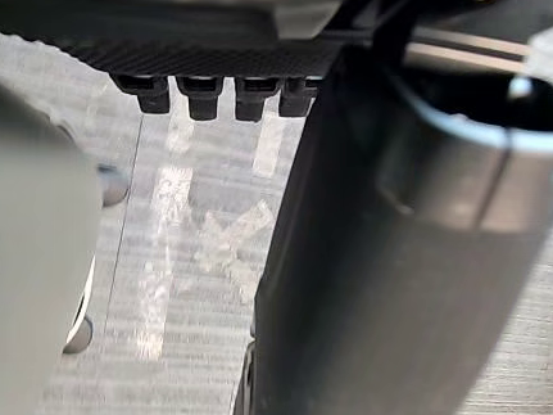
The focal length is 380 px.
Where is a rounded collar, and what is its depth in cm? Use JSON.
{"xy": [490, 139], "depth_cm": 4.2}
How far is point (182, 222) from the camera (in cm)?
63.7
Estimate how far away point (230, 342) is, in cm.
67.2
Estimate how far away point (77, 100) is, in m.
0.555
